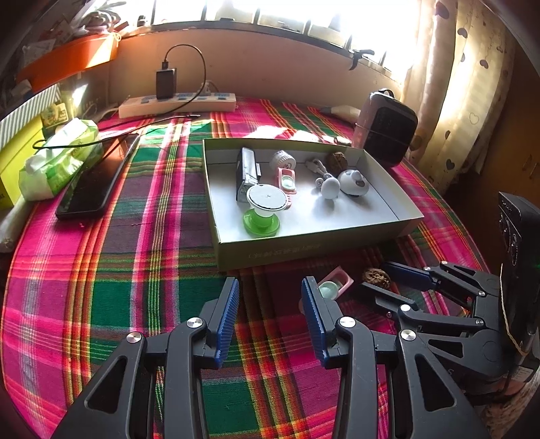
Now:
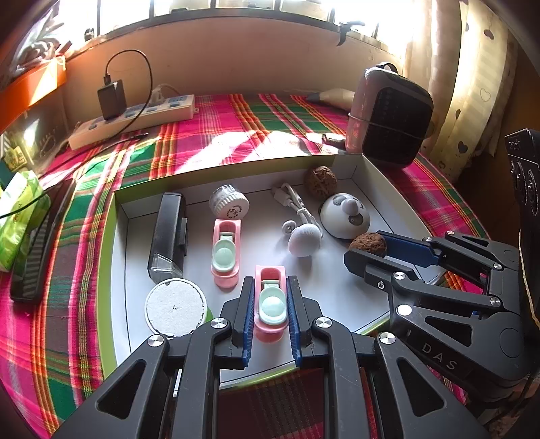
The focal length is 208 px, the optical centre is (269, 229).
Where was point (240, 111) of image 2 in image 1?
[271, 113]
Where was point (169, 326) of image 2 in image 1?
[267, 203]
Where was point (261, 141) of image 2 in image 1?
[291, 135]
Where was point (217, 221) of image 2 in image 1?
[279, 168]
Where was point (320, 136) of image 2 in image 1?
[332, 138]
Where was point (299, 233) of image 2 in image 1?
[329, 181]
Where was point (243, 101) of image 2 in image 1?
[271, 106]
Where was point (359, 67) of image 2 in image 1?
[365, 90]
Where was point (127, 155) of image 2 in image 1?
[186, 127]
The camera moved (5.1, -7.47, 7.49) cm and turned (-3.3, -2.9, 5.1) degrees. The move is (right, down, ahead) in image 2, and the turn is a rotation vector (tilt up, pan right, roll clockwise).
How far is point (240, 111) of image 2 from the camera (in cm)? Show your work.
Match in image 1: (271, 113)
Lens distortion: too large to triangulate
Estimated depth ≈ 31.7 cm
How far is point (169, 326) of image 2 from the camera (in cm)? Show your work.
Match in image 1: (267, 203)
Lens distortion: too large to triangulate
Estimated depth ≈ 8.3 cm
